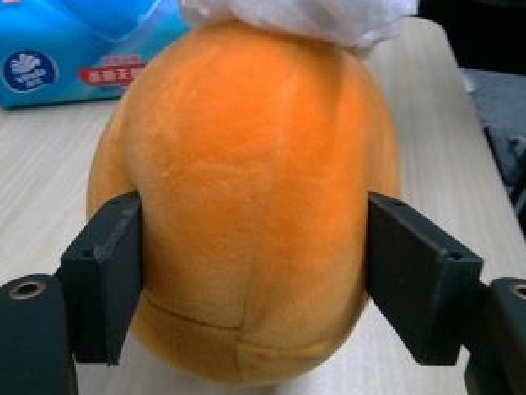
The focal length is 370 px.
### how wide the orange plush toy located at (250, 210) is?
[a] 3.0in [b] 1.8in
[a] 3.0in

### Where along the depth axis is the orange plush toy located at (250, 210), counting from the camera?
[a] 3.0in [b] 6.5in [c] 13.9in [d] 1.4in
[a] 3.0in

